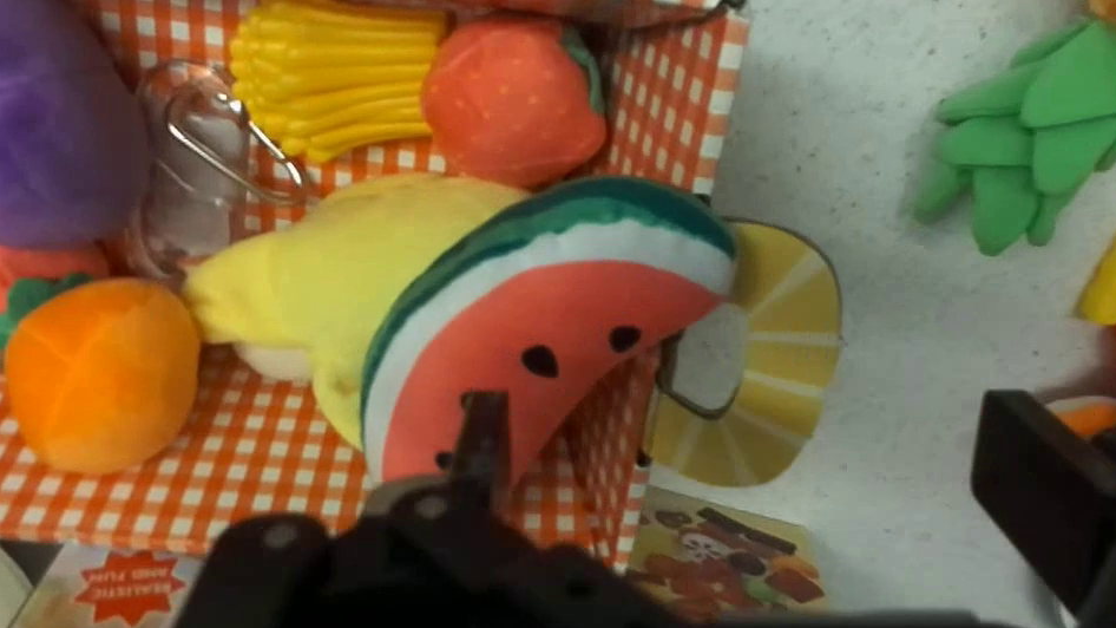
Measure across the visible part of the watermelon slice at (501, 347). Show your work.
Physical size: about 10.4 cm
Endpoints: (368, 463), (682, 192)
Size in the image = sqrt((682 - 368)^2 + (463 - 192)^2) = 415 px
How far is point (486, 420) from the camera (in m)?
0.142
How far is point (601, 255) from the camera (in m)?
0.187
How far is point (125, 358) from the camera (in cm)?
25.3
